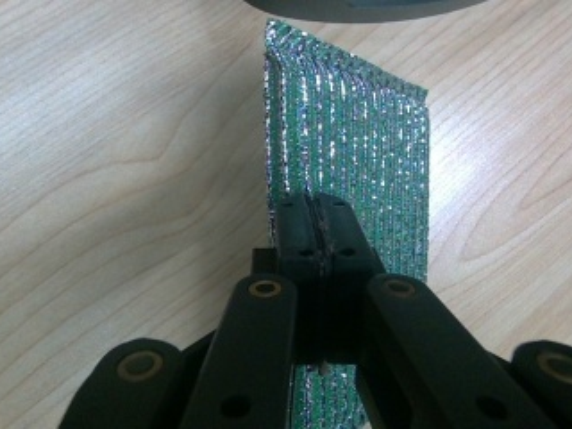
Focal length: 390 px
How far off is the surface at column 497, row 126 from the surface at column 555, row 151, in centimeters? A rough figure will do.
3 centimeters
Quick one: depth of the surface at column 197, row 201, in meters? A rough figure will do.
0.16 meters
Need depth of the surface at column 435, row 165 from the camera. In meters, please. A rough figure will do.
0.18 meters
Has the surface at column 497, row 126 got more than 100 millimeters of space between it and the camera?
yes
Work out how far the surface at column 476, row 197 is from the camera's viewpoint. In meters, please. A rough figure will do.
0.18 meters
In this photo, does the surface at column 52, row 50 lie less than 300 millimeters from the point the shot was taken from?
yes
